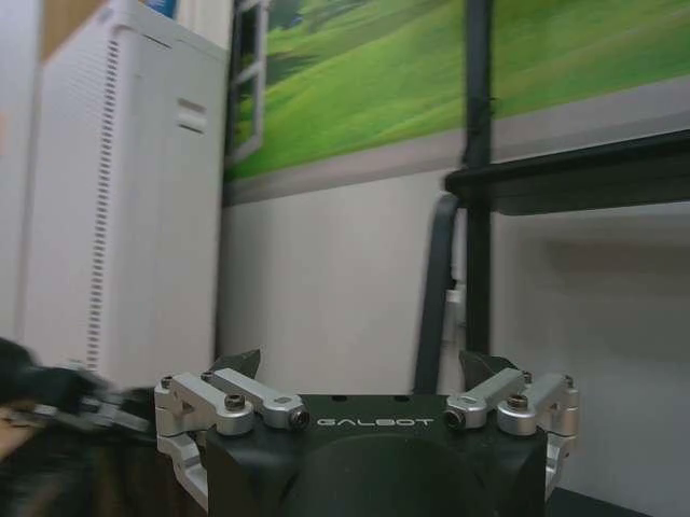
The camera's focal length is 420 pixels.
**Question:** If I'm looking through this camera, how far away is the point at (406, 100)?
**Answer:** Maybe 1021mm.

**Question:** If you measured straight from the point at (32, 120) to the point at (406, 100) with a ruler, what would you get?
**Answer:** approx 1089mm

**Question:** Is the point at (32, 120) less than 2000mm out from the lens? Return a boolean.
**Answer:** True

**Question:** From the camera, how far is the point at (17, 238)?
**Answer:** 1243mm or so.

